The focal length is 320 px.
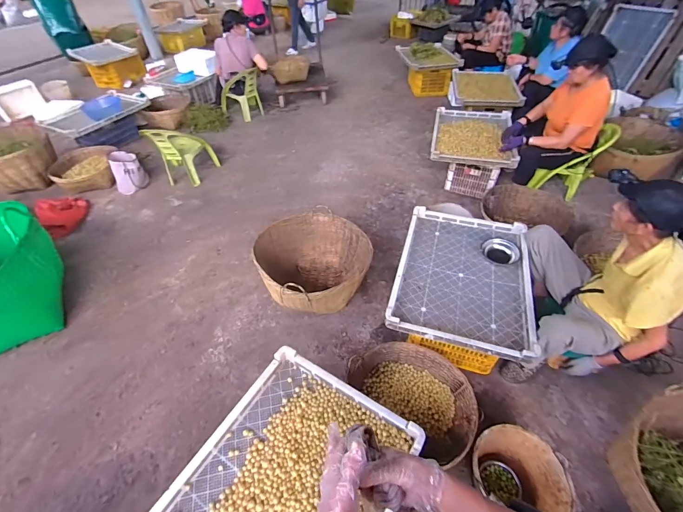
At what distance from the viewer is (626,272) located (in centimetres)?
119.8

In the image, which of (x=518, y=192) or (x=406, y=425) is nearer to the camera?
(x=406, y=425)

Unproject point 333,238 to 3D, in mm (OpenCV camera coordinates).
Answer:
(-45, -101, 1854)

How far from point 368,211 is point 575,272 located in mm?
1214

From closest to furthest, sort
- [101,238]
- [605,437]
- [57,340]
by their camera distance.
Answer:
1. [605,437]
2. [57,340]
3. [101,238]

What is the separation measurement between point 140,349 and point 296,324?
75.6 cm

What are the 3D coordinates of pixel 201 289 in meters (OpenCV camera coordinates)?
(-0.782, 0.188, 1.814)

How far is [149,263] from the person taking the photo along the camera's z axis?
1.944 m

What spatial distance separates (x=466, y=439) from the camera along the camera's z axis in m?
1.159

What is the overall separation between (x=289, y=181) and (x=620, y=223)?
2038 millimetres

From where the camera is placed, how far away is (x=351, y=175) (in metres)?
2.570

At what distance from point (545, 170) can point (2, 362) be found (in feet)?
10.078

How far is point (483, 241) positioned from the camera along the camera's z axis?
1639 mm

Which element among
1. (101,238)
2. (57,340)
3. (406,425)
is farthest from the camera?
(101,238)

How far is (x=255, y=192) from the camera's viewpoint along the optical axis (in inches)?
97.88

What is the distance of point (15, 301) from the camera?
143.7cm

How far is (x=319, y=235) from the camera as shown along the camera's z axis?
187.0 cm

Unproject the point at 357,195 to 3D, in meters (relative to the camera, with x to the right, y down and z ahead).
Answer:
(0.117, -0.446, 2.391)

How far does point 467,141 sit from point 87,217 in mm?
2590

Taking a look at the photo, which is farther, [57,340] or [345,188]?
[345,188]

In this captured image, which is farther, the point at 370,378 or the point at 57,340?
the point at 57,340

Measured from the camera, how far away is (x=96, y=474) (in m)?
1.205

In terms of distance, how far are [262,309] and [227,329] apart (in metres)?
0.202
